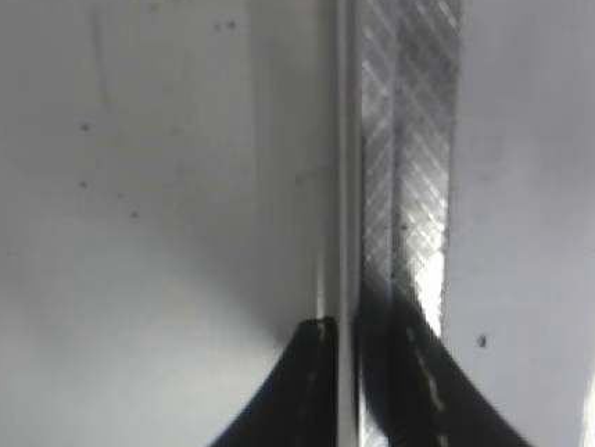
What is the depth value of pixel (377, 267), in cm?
11.3 centimeters.
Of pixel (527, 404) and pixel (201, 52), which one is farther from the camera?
Pixel (527, 404).
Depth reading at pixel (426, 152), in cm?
10.9 centimeters.
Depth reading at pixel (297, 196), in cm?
11.5 centimeters.
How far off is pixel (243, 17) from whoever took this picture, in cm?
10.3 centimeters.
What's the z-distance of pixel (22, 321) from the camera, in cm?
12.0 centimeters.
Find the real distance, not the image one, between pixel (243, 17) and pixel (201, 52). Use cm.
0.8 centimeters.
